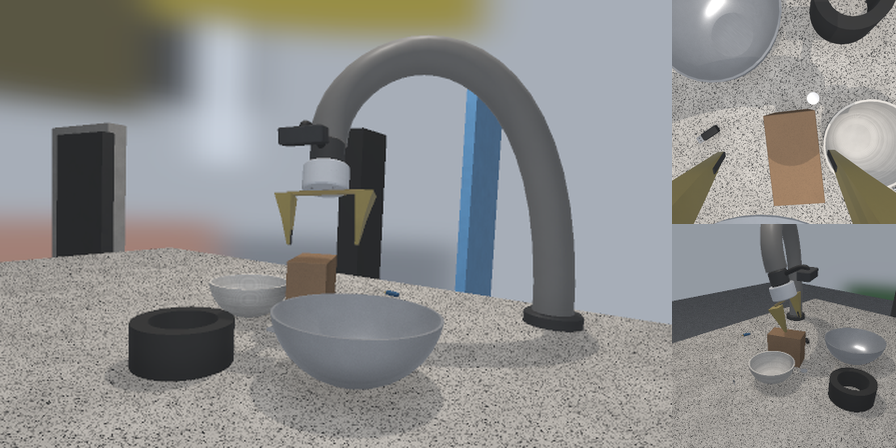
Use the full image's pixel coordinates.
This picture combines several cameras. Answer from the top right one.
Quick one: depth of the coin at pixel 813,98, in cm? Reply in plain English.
In this image, the depth of the coin at pixel 813,98 is roughly 25.5 cm.
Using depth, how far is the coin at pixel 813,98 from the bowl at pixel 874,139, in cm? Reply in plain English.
A straight line from the coin at pixel 813,98 to the bowl at pixel 874,139 would be 12.3 cm long.
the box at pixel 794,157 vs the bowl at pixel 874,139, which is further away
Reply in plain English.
Of the two, the box at pixel 794,157 and the bowl at pixel 874,139, the farther is the bowl.
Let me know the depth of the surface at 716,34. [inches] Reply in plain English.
The depth of the surface at 716,34 is 10.3 in.
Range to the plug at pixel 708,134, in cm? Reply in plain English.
From where the picture was taken, the plug at pixel 708,134 is about 26.4 cm away.
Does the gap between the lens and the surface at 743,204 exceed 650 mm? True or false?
False
